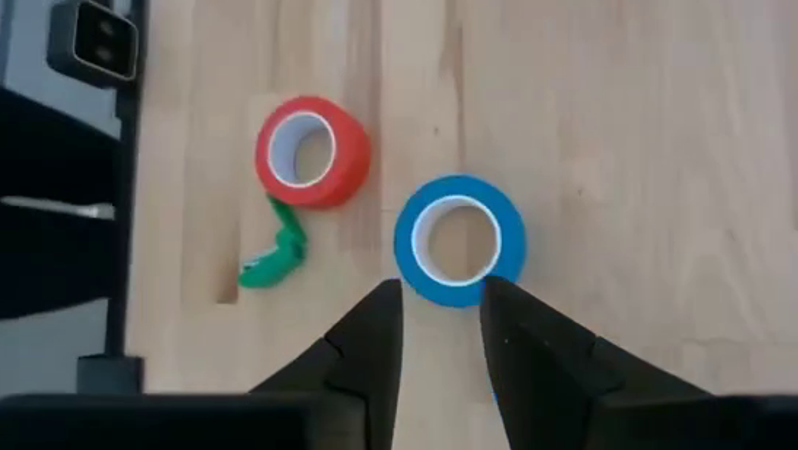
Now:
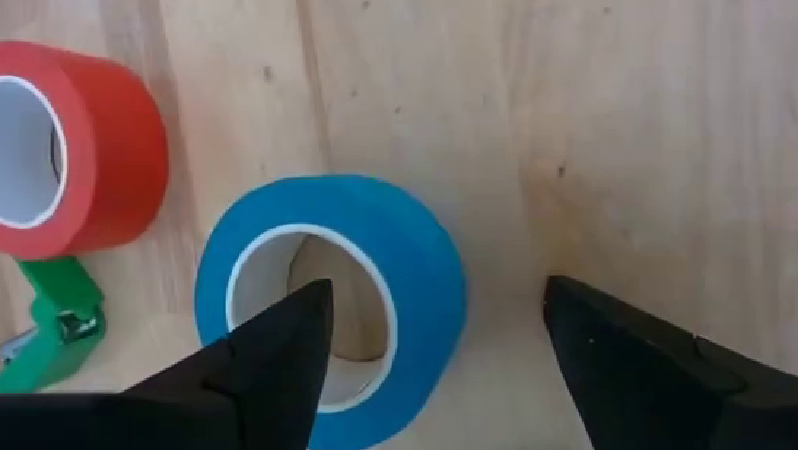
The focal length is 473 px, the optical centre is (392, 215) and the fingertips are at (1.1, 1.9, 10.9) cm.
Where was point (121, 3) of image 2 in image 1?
[358, 89]
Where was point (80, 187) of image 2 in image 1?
[335, 172]
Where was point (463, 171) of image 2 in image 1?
[532, 188]
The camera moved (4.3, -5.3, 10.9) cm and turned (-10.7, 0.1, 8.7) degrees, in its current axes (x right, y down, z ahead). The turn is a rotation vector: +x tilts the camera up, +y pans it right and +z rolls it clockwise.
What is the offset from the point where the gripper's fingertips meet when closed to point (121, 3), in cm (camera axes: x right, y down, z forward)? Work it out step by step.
Same point in image 1: (358, 89)
Lens distortion: small
Without the rotation = (358, 89) rotated by (10.7, -0.1, -8.7) degrees = (328, -4)
Disparity in x = 328 - 121 = 207 px
Pixels from centre = 328 - 392 = -64 px
Depth = (focal length * move right - pixels from centre * move ahead) / disparity = (473 * 4.3 - (-64) * 10.9) / 207 = (2033.9 - (-697.6)) / 207 = 2731.5 / 207 = 13.2 cm
Right of the camera ~ -7.7 cm
Down from the camera ~ -6.0 cm
From the fingertips = (right, down, depth) - fingertips = (-7.7, -6.0, 13.2) - (1.1, 1.9, 10.9) = (-8.8, -7.9, 2.3) cm
Between the fingers? no
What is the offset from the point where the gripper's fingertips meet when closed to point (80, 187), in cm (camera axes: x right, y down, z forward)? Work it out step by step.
Same point in image 1: (335, 172)
Lens distortion: small
Without the rotation = (335, 172) rotated by (10.7, -0.1, -8.7) degrees = (319, 90)
Disparity in x = 319 - 80 = 239 px
Pixels from centre = 319 - 392 = -73 px
Depth = (focal length * move right - pixels from centre * move ahead) / disparity = (473 * 4.3 - (-73) * 10.9) / 239 = (2033.9 - (-795.7)) / 239 = 2829.6 / 239 = 11.8 cm
Right of the camera = (x - centre x) * depth / focal length = (80 - 392) * 11.8 / 473 = -7.8 cm
Down from the camera = (y - centre y) * depth / focal length = (187 - 215) * 11.8 / 473 = -0.7 cm
From the fingertips = (right, down, depth) - fingertips = (-7.8, -0.7, 11.8) - (1.1, 1.9, 10.9) = (-8.9, -2.6, 0.9) cm
Between the fingers? no
